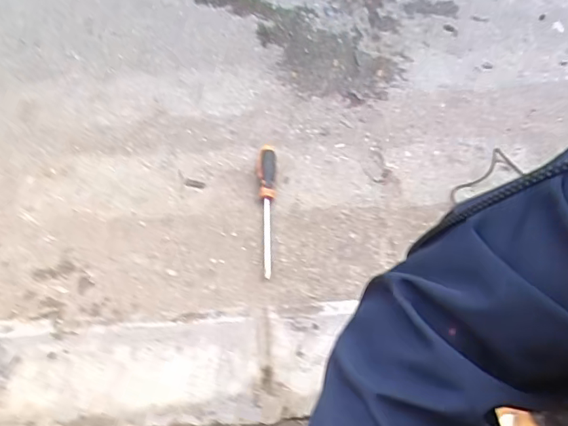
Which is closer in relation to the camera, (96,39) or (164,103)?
(164,103)

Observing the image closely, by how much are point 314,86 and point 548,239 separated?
886mm

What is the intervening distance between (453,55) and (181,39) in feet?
1.996

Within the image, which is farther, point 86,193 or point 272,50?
point 272,50

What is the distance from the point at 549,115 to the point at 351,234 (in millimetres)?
491

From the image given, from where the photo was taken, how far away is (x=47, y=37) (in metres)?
1.157

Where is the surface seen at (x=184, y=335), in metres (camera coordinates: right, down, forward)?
(-0.116, 0.143, 0.583)

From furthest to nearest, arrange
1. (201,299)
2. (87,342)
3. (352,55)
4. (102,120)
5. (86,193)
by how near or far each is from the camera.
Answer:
1. (352,55)
2. (102,120)
3. (86,193)
4. (201,299)
5. (87,342)

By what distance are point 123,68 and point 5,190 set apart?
14.76 inches

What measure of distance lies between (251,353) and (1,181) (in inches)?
24.67

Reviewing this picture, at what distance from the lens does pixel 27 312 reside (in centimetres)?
78.0

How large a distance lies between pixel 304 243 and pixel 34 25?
0.892 metres

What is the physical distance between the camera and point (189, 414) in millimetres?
540

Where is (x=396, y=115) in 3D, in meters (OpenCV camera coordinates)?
(0.223, -0.194, 1.008)

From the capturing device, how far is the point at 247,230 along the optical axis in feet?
2.815

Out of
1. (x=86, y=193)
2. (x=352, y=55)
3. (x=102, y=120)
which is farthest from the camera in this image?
(x=352, y=55)

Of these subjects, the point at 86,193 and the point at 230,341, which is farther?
the point at 86,193

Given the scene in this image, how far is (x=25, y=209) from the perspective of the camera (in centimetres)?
87.9

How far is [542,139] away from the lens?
0.989 metres

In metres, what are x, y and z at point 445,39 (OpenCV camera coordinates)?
(0.351, -0.378, 1.106)

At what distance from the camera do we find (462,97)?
40.67 inches

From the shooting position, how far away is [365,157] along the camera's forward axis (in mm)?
948

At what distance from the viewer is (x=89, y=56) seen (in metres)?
1.130
